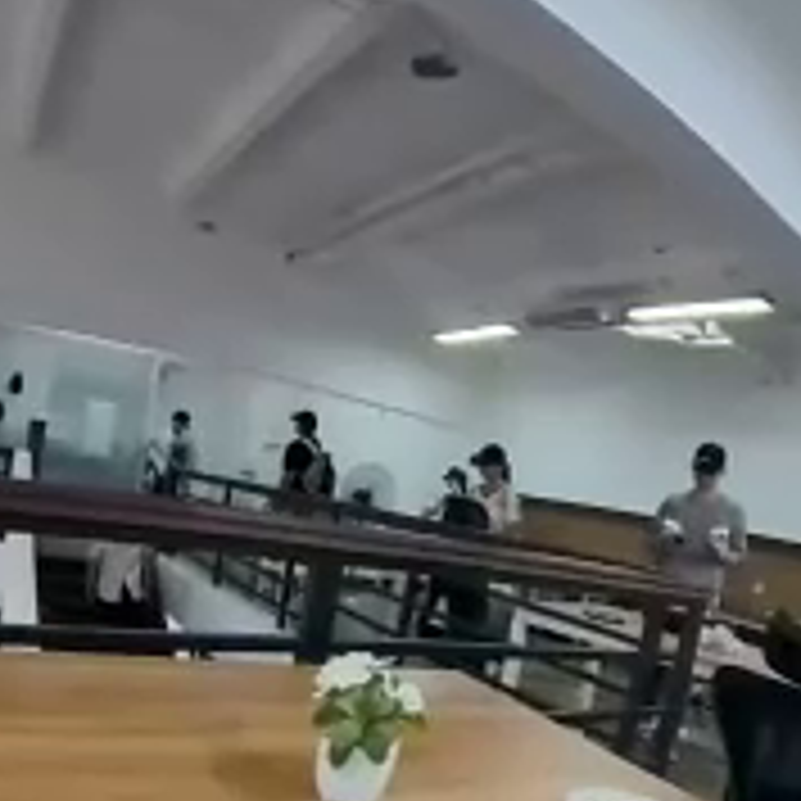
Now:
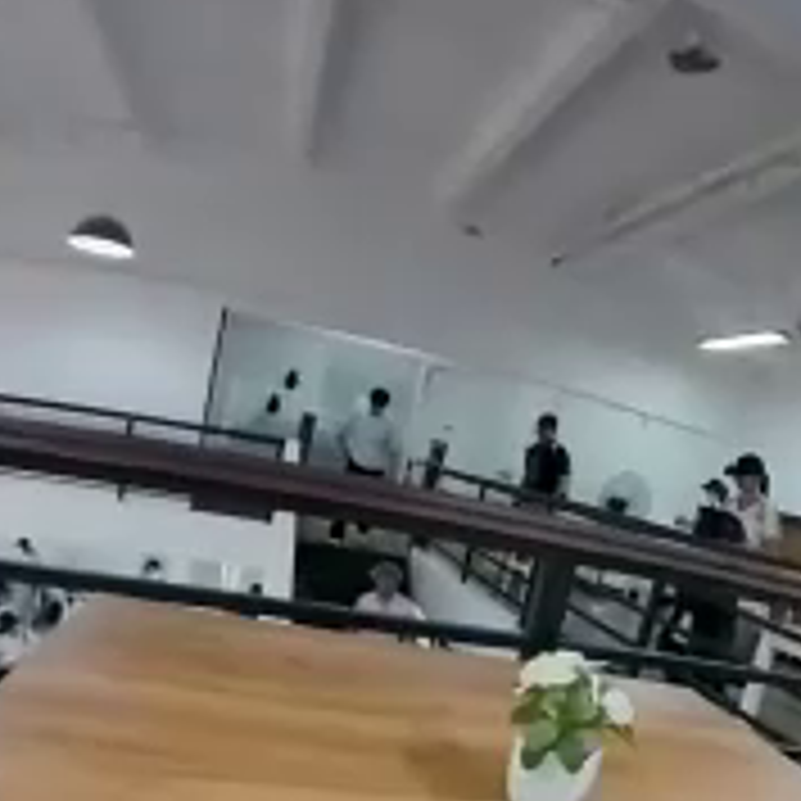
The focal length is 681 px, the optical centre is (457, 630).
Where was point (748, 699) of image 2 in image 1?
[508, 673]
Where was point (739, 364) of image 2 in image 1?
[470, 355]
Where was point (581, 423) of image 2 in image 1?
[327, 418]
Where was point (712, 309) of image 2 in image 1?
[443, 303]
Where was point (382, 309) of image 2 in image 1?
[112, 308]
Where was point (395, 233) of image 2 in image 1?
[125, 228]
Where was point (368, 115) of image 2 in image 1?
[100, 105]
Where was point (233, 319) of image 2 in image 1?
out of view
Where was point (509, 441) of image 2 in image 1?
[252, 439]
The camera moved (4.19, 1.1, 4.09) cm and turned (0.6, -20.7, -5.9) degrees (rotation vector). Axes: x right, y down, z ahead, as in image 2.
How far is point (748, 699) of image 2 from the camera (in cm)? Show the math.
In image 1: (508, 673)
Lens distortion: too large to triangulate
Depth ≈ 269.1 cm
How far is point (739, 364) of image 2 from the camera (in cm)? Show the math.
In image 1: (470, 355)
Lens distortion: too large to triangulate
Depth ≈ 566.0 cm
